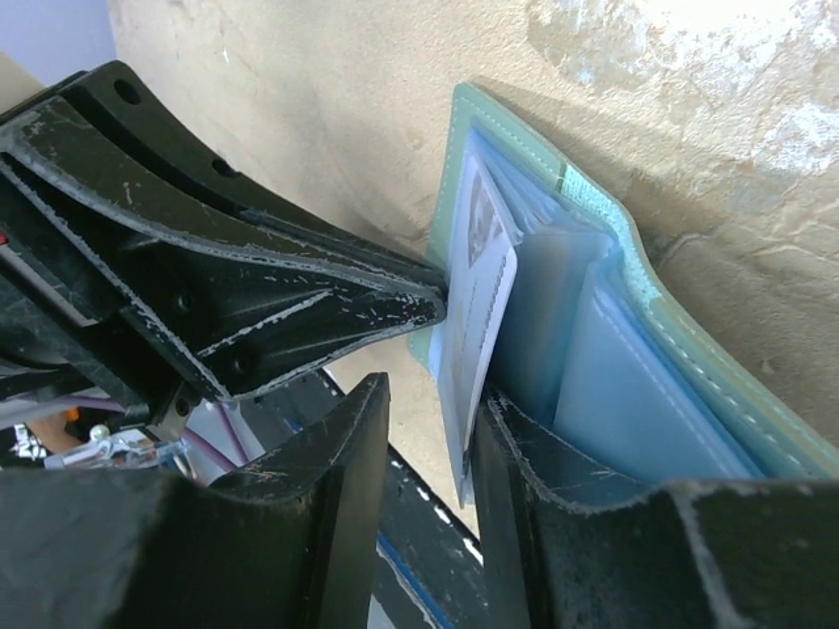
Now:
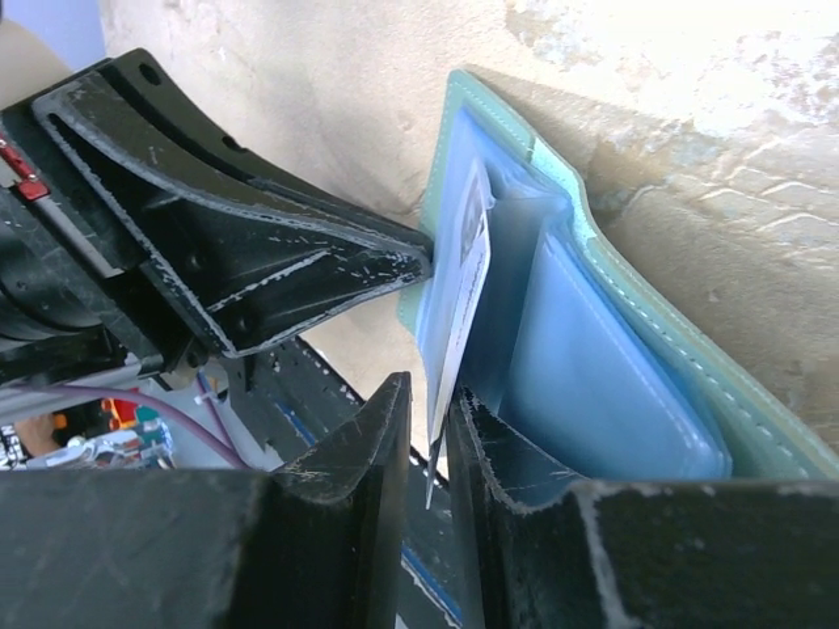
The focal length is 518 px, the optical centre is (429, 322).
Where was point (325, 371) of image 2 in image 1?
[333, 392]
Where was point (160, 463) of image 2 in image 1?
[175, 460]
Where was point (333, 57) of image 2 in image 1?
[338, 65]
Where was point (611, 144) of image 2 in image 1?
[649, 183]
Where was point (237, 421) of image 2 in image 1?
[248, 429]
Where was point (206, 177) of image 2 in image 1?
[193, 210]
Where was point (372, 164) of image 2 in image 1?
[380, 183]
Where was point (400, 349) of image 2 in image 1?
[411, 379]
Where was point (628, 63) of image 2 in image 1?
[672, 90]
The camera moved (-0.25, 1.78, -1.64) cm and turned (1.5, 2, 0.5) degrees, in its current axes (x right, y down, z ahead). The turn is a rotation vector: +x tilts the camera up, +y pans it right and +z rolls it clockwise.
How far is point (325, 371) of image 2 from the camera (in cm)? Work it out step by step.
In image 1: (333, 392)
Lens distortion: small
Without the rotation = (333, 392) rotated by (-1.5, -2, -0.5) degrees = (314, 407)
Shift in y = 407 - 371 = 36 px
Pixels from centre = 407 - 322 = 85 px
Depth = (focal length * move down - pixels from centre * move ahead) / shift = (518 * 1.78 - 85 * (-1.64)) / 36 = (922.04 - (-139.4)) / 36 = 1061.44 / 36 = 29.5 cm
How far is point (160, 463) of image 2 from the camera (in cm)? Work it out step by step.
In image 1: (175, 460)
Lens distortion: small
Without the rotation = (175, 460) rotated by (-1.5, -2, -0.5) degrees = (151, 480)
Shift in y = 480 - 463 = 17 px
Pixels from centre = 480 - 322 = 158 px
Depth = (focal length * move down - pixels from centre * move ahead) / shift = (518 * 1.78 - 158 * (-1.64)) / 17 = (922.04 - (-259.12)) / 17 = 1181.16 / 17 = 69.5 cm
